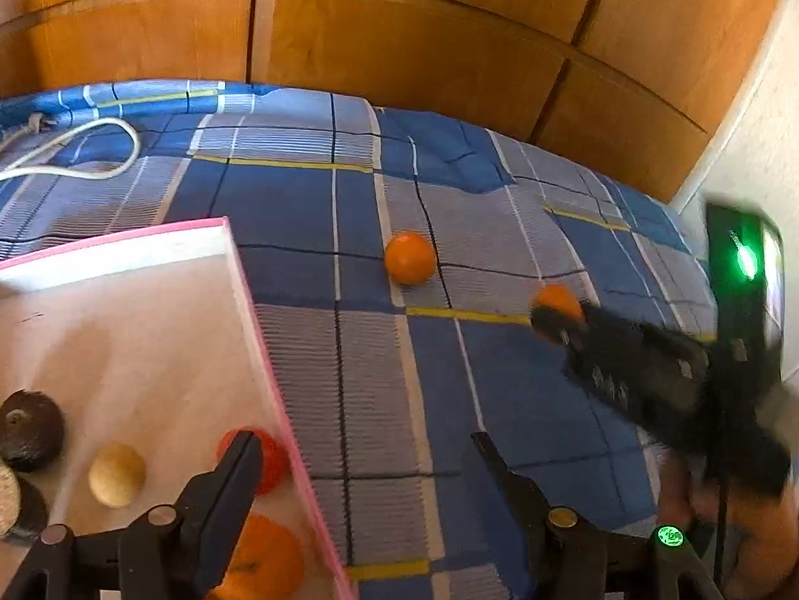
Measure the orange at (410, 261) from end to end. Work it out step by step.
True span ~ 3.6 cm
Endpoints: (410, 231), (410, 284)
Span in pixels = 284 - 231 = 53 px
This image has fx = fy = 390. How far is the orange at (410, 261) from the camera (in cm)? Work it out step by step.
Depth = focal length * true span / span in pixels = 390 * 3.6 / 53 = 26.5 cm
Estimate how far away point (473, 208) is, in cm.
33.7
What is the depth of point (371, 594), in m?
0.15
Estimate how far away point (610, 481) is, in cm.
20.0
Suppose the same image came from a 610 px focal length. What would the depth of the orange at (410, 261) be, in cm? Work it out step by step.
Depth = focal length * true span / span in pixels = 610 * 3.6 / 53 = 41.4 cm
